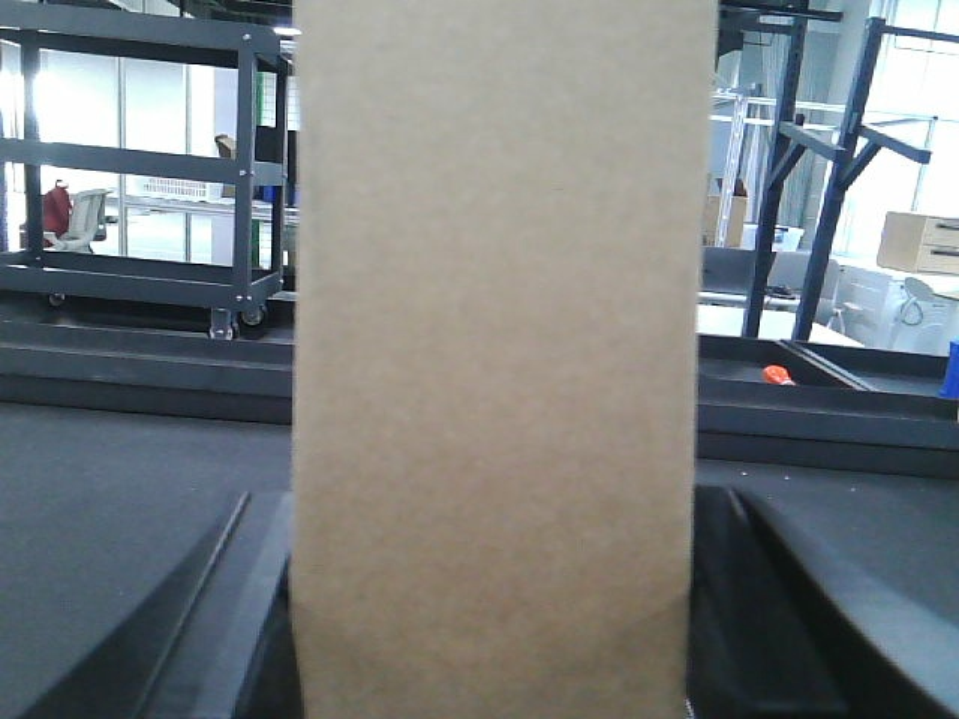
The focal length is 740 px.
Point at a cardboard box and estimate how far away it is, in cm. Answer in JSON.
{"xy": [495, 331], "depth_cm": 9.3}
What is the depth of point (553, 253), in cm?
9.2
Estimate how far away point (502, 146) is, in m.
0.09
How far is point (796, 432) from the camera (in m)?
1.05
